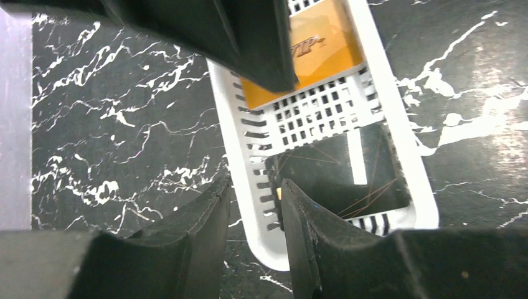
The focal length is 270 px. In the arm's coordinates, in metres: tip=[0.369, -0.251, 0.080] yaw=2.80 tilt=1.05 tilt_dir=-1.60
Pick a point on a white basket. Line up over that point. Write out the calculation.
White basket: at (345, 105)
Going straight down, the gripper lands at: (294, 182)
Gap right in the image ≈ 0.040 m
Gap up in the image ≈ 0.052 m
Image right, in the arm's axes = (cos(yaw), sin(yaw)) = (cos(2.80), sin(2.80)) = (-0.942, 0.335)
Image up, in the arm's axes = (-sin(yaw), cos(yaw)) = (-0.335, -0.942)
Move = gap right · image right + gap up · image up = 0.040 · (-0.942, 0.335) + 0.052 · (-0.335, -0.942) = (-0.055, -0.036) m
Target = tip + move = (0.369, -0.251) + (-0.055, -0.036) = (0.314, -0.287) m
Distance to move = √((-0.055)² + (-0.036)²) = 0.066 m
Lined up already (within 0.02 m)? 0.066 ≥ 0.02, so no
